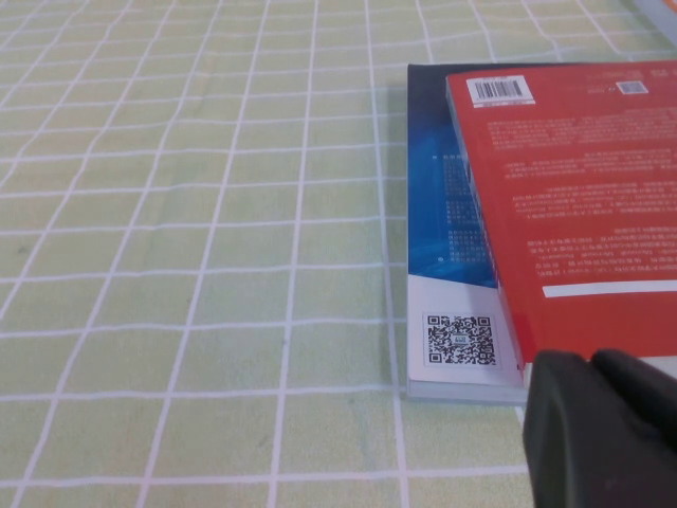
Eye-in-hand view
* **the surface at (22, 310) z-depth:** 341 mm.
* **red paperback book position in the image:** (572, 191)
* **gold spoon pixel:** Not in view.
